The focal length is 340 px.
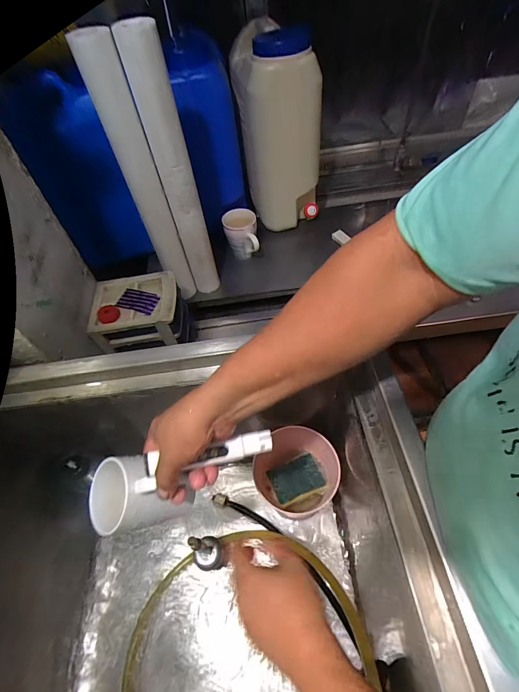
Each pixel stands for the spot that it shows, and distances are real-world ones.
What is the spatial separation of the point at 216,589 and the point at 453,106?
1.448 m

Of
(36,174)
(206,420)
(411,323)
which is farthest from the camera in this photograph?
(36,174)

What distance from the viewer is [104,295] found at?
683 mm

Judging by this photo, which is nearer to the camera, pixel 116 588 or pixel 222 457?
pixel 222 457

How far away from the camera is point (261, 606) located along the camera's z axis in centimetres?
30.7

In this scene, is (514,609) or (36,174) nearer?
(514,609)

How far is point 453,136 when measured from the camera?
1.098 metres

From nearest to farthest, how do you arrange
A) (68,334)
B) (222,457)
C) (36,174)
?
(222,457)
(68,334)
(36,174)

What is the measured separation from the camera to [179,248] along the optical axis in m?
0.752

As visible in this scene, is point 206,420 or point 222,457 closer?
point 206,420

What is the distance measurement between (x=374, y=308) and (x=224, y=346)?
0.240 m

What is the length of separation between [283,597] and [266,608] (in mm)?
18

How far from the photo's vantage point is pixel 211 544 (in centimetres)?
60.9

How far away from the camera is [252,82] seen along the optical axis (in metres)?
0.716

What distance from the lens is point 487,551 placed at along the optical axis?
0.807 ft

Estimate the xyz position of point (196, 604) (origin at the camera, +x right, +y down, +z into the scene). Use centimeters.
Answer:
(-11.5, 47.5, 62.2)

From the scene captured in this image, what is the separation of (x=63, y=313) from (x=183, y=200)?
0.301 meters

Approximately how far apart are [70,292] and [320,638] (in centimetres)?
60.3

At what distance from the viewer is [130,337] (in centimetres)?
66.8

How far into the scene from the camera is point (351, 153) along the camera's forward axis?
1.124m

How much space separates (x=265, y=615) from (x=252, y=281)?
715 millimetres

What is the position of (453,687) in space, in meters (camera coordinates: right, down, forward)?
(0.159, 0.280, 0.278)

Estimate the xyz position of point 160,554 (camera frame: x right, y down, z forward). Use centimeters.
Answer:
(-19.7, 41.2, 67.2)
